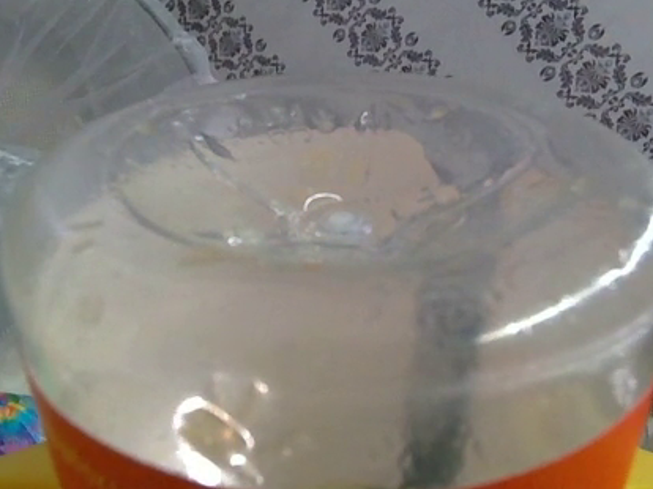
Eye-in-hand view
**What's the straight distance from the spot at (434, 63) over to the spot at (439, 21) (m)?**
0.04

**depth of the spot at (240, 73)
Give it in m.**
0.73

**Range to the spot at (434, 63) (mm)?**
638

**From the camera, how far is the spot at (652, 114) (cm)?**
57

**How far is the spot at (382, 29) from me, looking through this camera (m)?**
0.65

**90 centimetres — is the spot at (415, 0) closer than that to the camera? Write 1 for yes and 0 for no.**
1

